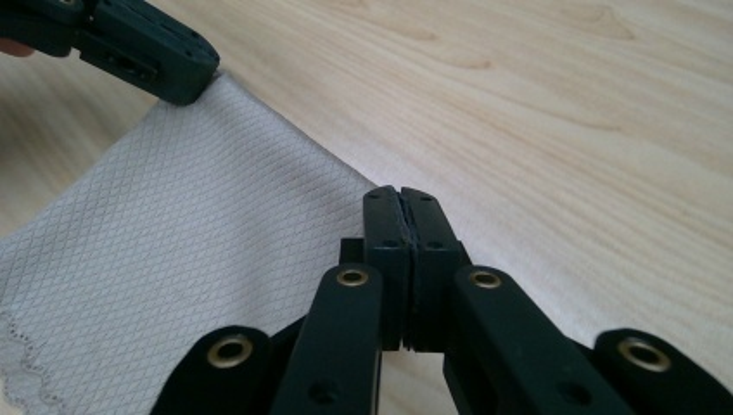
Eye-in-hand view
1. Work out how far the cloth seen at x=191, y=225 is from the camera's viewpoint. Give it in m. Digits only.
0.139
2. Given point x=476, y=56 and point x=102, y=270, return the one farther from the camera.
point x=476, y=56
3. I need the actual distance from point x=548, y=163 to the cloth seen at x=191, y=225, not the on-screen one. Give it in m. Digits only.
0.144
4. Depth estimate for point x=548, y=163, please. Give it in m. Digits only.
0.155
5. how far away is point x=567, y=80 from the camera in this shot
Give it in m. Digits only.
0.176
